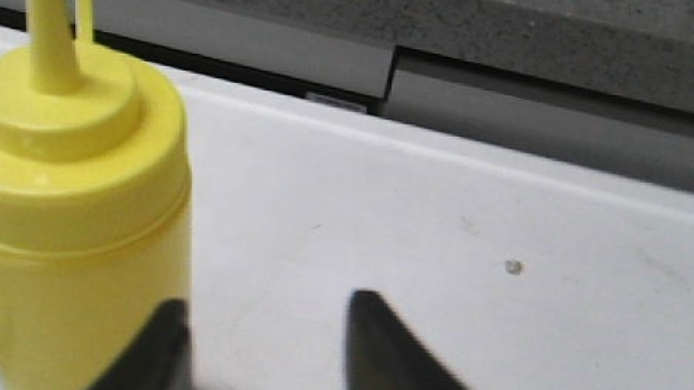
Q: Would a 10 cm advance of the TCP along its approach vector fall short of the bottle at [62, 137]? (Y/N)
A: N
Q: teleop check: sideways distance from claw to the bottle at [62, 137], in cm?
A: left 5 cm
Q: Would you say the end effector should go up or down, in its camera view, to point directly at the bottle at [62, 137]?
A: up
